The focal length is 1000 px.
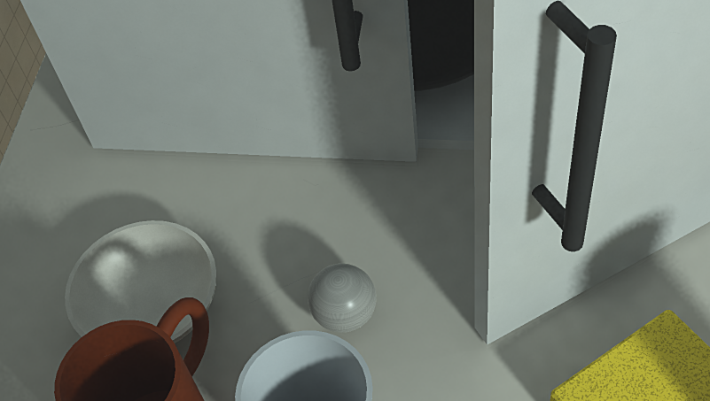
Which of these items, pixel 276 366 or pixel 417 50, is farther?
pixel 417 50

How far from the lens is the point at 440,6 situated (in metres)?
0.771

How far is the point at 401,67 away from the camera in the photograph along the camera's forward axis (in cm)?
62.3

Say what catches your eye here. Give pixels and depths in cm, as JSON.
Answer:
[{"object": "ball", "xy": [341, 297], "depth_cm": 59.7}, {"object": "bowl", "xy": [140, 276], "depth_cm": 66.4}, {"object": "mug", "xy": [135, 368], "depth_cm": 58.5}]

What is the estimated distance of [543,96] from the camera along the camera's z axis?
0.446 m

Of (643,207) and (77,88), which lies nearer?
(643,207)

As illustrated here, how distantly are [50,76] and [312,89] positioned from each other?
25.5cm

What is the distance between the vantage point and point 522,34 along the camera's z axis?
40.7cm

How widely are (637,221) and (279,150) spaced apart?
0.834 feet

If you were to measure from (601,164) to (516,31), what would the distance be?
0.140 meters

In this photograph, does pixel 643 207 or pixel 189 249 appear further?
pixel 189 249

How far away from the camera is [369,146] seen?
2.269 feet

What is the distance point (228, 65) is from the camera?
64.2 centimetres

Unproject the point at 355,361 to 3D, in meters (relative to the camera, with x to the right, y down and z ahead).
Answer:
(0.000, 0.086, 0.530)

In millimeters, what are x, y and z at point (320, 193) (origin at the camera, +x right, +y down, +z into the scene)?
(-24, -5, 695)

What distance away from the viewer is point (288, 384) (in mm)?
565

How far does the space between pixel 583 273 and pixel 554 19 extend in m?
0.245

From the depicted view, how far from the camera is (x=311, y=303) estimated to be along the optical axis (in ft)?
1.995
